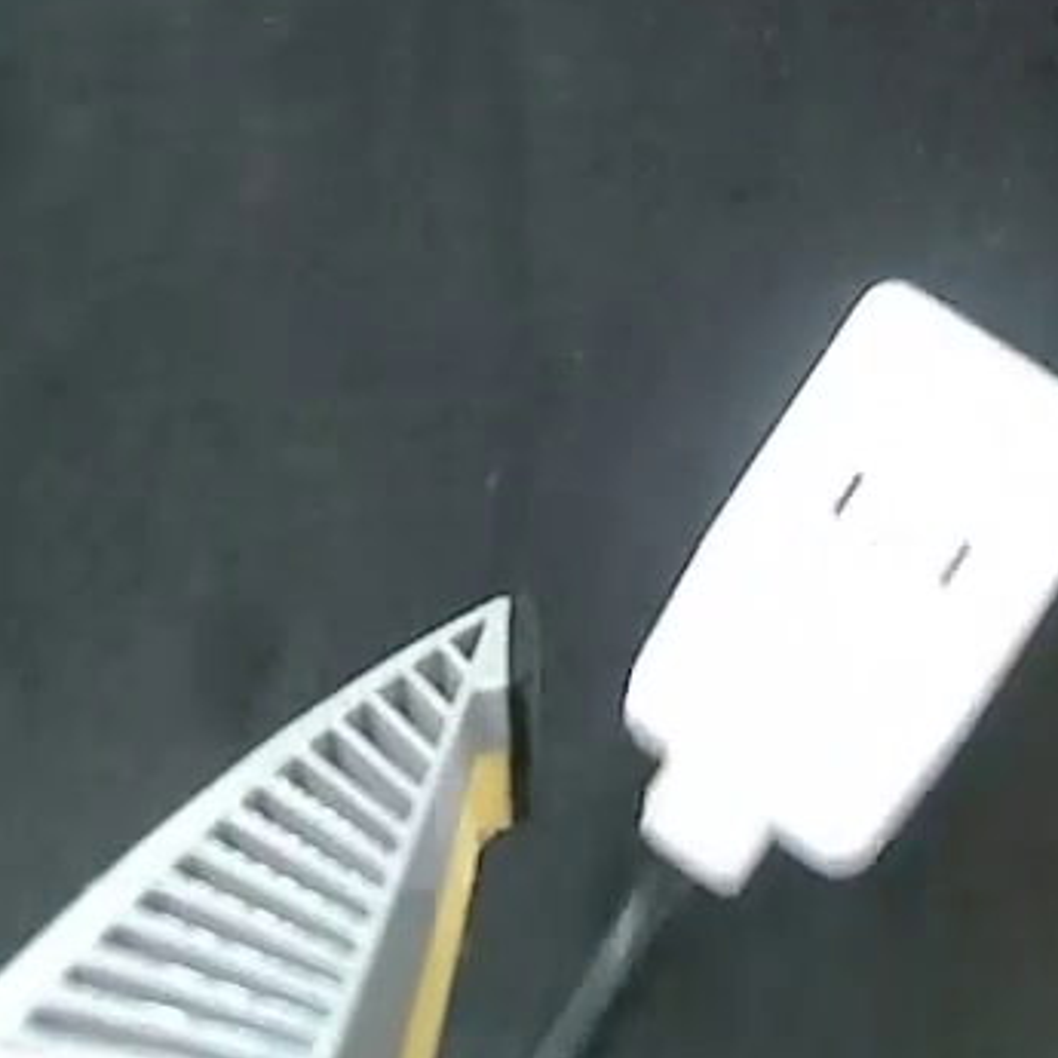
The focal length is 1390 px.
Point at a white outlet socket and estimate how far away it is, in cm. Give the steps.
Location: (878, 575)
Edge pixels: (685, 869), (1016, 353)
Size in pixels = sqrt((1016 - 685)^2 + (869 - 353)^2) = 613 px
True size ≈ 6.1 cm
Distance = focal length * true size / size in pixels = 1390 * 6.1 / 613 = 13.8 cm
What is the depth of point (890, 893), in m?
0.150
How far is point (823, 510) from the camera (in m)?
0.137
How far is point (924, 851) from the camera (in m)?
0.150
